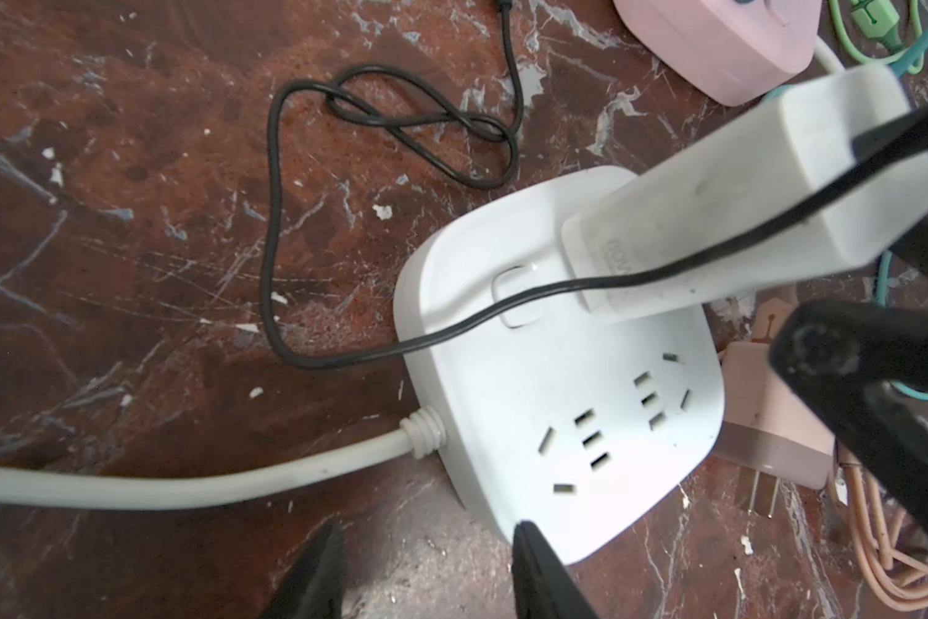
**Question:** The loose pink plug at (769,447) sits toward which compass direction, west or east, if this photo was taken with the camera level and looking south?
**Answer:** west

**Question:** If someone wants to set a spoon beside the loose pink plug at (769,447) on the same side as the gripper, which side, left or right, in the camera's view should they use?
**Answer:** left

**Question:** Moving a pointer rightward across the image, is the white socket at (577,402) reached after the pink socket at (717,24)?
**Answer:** no

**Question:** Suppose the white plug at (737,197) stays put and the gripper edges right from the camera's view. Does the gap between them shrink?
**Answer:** yes

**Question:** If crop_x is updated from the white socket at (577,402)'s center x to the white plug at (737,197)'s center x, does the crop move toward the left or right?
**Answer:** right

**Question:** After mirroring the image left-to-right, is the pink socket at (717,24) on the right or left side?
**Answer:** left

